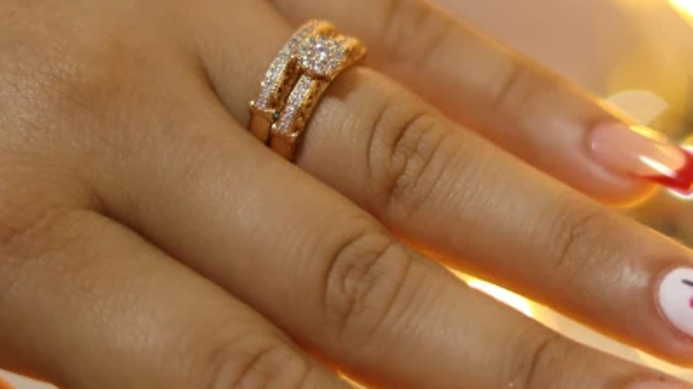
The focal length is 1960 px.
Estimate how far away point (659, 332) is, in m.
0.22
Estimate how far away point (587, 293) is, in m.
0.23
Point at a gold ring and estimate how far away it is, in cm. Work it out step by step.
Location: (300, 82)
Edge pixels: (262, 142), (335, 28)
Span in the image = √((335 - 262)² + (142 - 28)²) = 135 px
True span ≈ 1.7 cm
Distance = focal length · true span / span in the image = 1960 · 1.7 / 135 = 24.7 cm
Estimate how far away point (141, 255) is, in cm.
22.5
